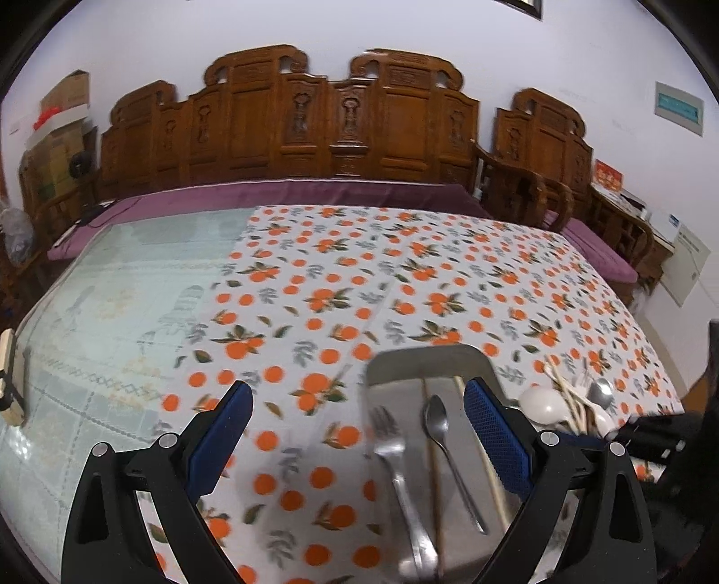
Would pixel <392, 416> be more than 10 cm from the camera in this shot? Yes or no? yes
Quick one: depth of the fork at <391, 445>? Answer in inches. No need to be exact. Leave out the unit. 8
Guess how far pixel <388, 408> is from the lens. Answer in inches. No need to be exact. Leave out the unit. 10
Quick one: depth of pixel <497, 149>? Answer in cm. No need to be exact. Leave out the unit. 107
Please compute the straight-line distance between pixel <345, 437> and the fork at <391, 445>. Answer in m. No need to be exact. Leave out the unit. 0.04
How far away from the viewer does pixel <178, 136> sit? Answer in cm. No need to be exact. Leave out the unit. 96
